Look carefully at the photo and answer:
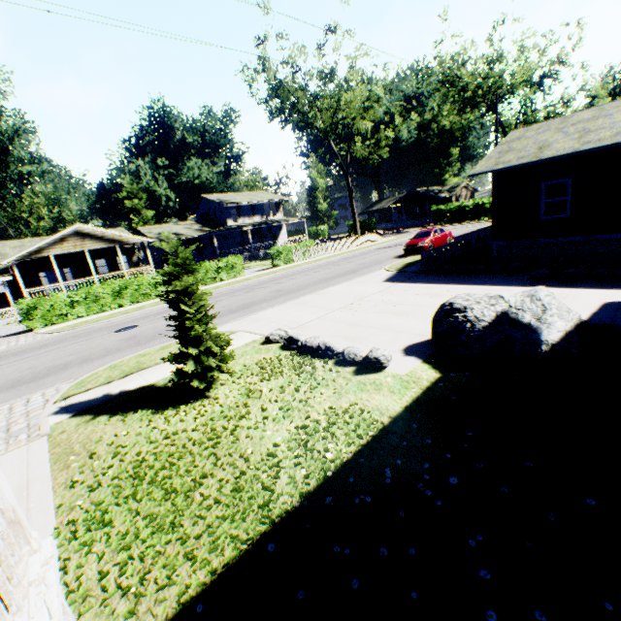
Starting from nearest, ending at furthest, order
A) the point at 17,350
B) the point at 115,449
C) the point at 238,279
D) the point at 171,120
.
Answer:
the point at 115,449, the point at 17,350, the point at 238,279, the point at 171,120

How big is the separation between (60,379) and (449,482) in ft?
37.1

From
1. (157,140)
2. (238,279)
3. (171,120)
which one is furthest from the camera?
(157,140)

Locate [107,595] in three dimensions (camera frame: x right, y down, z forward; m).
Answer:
(-2.18, 3.05, 3.32)

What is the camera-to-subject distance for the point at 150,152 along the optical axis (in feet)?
190

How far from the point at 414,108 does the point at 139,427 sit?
8793 cm

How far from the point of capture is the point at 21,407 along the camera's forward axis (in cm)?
827

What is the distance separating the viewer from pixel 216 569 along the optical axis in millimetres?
3367

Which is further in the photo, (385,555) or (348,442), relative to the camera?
(348,442)

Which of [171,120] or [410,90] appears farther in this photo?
[410,90]

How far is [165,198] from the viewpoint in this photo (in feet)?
182

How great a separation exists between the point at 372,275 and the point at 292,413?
13.6 metres

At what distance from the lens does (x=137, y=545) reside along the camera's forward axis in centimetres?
381

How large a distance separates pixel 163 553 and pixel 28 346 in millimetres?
16349

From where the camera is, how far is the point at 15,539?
258 centimetres

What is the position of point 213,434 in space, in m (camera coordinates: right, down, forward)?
(-1.79, 2.29, 5.74)

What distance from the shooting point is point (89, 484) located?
4938 millimetres

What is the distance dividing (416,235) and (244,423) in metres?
21.8

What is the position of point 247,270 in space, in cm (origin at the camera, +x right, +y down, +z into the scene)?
(-648, -417, 3216)

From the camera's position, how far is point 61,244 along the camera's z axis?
1048 inches

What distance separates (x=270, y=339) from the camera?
9.89 metres

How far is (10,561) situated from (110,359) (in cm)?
996

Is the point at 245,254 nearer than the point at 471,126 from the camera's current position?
Yes
